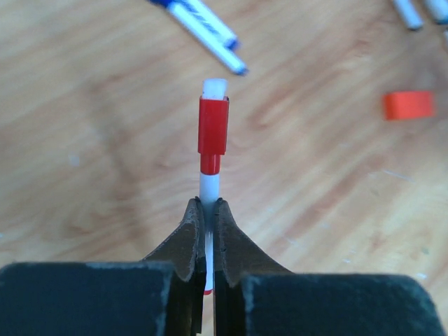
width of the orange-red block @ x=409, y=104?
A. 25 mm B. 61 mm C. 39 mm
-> A
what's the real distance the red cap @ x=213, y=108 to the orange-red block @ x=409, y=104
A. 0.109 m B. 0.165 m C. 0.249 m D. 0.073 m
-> C
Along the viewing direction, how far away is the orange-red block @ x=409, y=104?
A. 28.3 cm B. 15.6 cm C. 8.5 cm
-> A
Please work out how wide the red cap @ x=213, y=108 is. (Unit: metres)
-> 0.011 m
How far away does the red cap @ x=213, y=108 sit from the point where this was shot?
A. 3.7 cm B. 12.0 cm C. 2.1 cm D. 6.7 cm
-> B
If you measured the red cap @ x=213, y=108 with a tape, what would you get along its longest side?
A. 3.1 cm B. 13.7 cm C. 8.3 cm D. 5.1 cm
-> A
